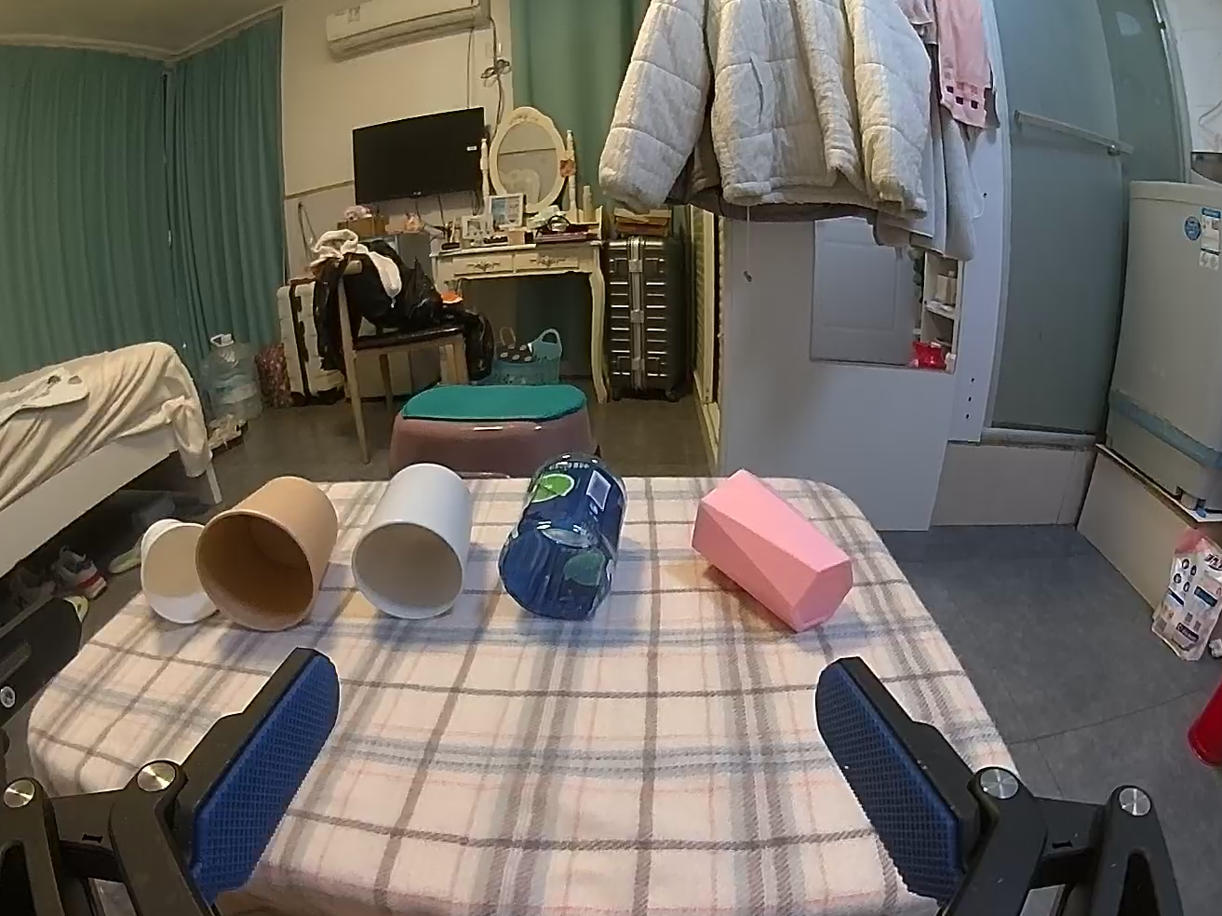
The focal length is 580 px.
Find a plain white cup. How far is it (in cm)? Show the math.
Pixel: (412, 543)
Edges: (363, 531), (467, 549)
Span in the image = sqrt((467 - 363)**2 + (549 - 531)**2) = 106 px
True span ~ 6.4 cm
Depth = focal length * true span / span in the image = 580 * 6.4 / 106 = 35.0 cm
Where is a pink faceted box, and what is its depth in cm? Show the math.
Pixel: (754, 534)
Edges: (742, 588), (802, 514)
Span in the image = sqrt((802 - 742)**2 + (588 - 514)**2) = 95 px
True span ~ 5.7 cm
Depth = focal length * true span / span in the image = 580 * 5.7 / 95 = 34.8 cm
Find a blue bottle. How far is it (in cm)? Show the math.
Pixel: (557, 556)
Edges: (515, 527), (617, 545)
Span in the image = sqrt((617 - 515)**2 + (545 - 527)**2) = 104 px
True span ~ 6.1 cm
Depth = focal length * true span / span in the image = 580 * 6.1 / 104 = 34.0 cm
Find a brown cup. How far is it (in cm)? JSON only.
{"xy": [262, 556], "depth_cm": 39.0}
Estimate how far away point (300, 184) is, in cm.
268.5
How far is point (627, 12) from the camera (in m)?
2.07
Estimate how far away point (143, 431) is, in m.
1.35
